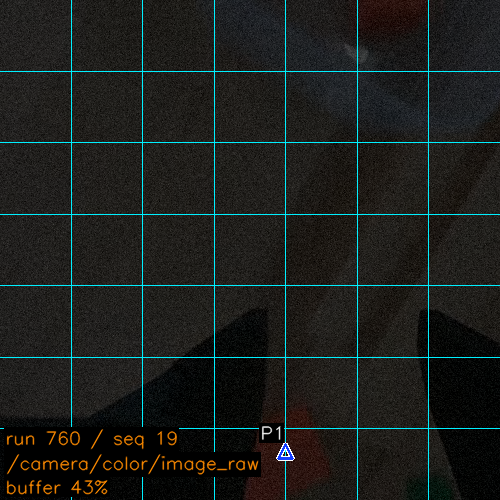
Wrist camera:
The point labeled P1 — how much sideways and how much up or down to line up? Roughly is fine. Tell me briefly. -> Go 0.02 m left and 0.13 m down.
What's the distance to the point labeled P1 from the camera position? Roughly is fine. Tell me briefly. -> It's 0.24 m away.
